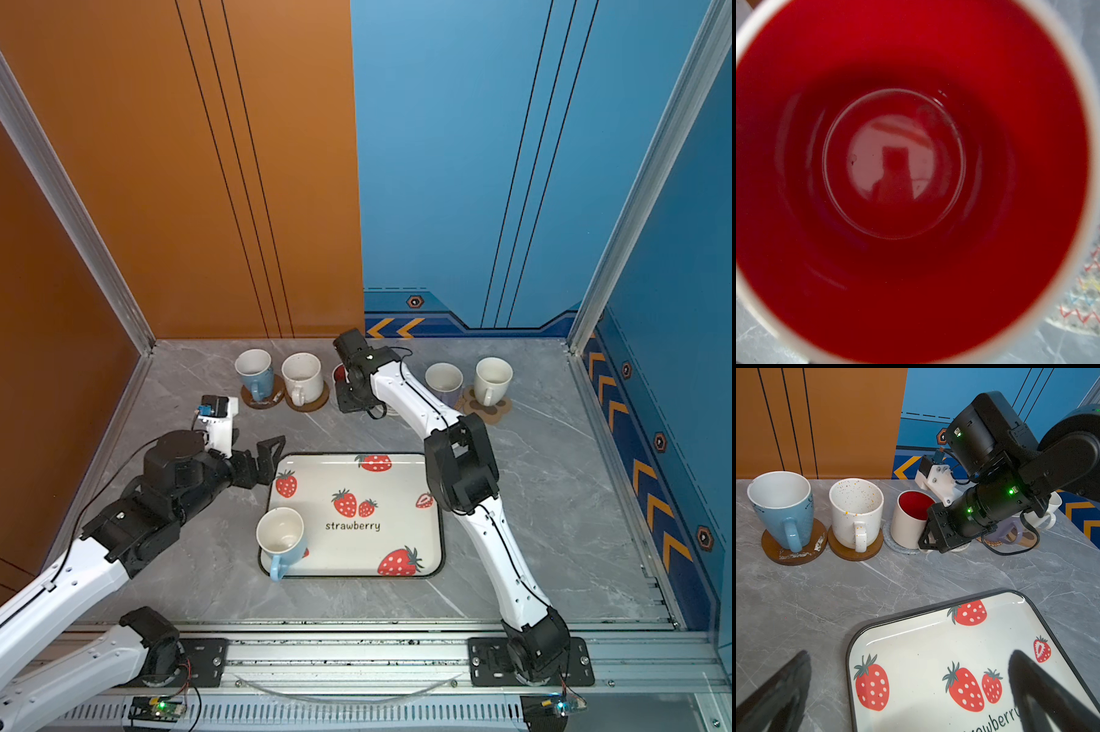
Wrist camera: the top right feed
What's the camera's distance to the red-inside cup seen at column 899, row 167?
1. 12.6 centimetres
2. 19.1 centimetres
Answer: 1.
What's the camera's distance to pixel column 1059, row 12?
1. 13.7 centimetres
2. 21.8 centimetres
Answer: 1.
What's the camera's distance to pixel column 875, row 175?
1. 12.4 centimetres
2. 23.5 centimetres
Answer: 1.
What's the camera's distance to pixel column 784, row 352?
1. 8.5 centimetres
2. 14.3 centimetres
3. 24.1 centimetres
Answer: 2.
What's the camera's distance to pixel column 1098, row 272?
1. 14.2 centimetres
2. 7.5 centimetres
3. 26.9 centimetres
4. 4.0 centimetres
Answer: 1.
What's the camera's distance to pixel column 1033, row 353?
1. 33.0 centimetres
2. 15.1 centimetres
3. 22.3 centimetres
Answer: 2.
